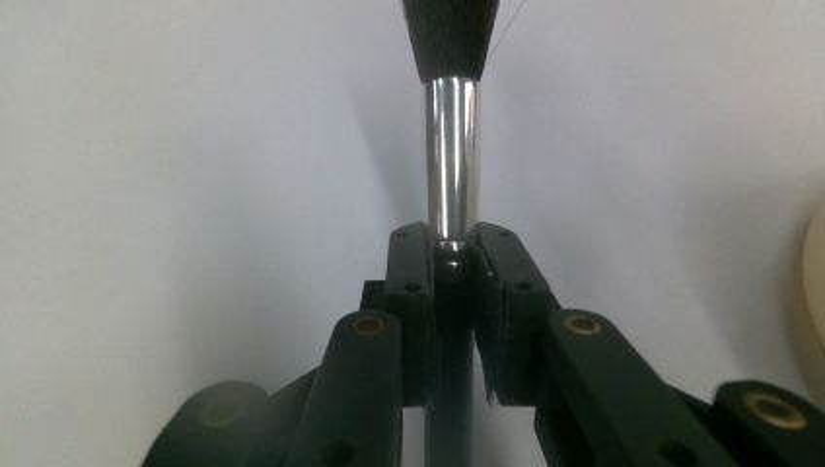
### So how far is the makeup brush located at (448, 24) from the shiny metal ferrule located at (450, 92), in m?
Estimated: 0.012 m.

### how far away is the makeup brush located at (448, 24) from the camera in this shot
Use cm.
Around 8.0 cm.

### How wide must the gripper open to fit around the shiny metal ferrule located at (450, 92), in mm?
Maybe 10 mm.

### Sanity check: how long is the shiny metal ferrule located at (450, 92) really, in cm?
That's around 3.4 cm.

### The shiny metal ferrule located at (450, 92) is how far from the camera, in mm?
Maybe 83 mm.

